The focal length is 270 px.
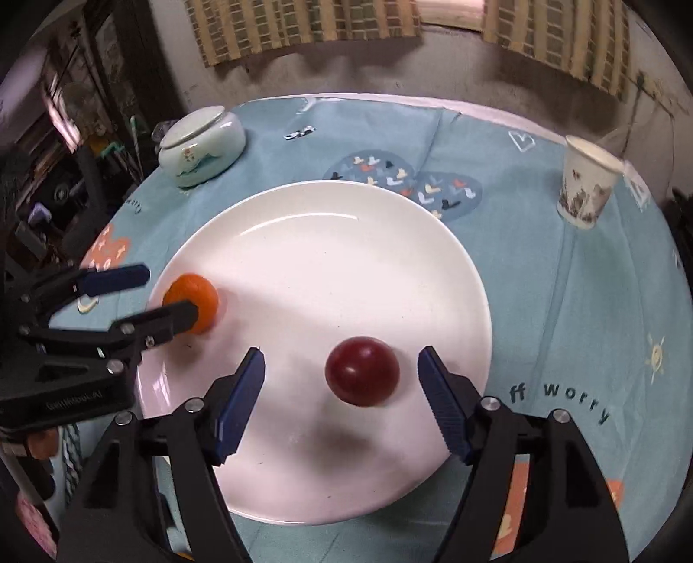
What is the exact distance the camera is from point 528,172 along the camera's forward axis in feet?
0.786

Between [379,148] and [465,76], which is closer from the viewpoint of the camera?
[379,148]

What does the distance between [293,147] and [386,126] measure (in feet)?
0.426

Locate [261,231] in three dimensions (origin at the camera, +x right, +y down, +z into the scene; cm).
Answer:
(-7.3, -4.6, 22.9)

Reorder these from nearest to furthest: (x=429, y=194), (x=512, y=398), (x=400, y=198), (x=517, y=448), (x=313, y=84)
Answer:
(x=517, y=448)
(x=512, y=398)
(x=400, y=198)
(x=429, y=194)
(x=313, y=84)

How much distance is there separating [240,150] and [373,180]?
207 mm

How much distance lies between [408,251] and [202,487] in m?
0.182

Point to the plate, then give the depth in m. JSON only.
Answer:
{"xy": [329, 243], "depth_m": 0.215}

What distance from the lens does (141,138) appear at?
1.025 metres

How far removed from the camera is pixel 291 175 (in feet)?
0.936

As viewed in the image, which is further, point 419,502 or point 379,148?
point 379,148

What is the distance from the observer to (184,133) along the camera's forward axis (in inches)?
10.47

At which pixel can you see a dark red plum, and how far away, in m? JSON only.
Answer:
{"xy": [362, 377], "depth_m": 0.123}

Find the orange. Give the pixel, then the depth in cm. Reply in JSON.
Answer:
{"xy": [202, 290], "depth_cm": 17.2}

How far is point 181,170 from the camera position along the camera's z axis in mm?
287

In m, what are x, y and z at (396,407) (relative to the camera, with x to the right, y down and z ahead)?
(0.031, 0.073, 0.141)

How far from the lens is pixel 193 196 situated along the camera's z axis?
300mm

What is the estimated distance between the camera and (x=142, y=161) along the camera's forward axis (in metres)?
1.166

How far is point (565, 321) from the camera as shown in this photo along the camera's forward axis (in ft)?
0.497

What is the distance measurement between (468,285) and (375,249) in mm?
77
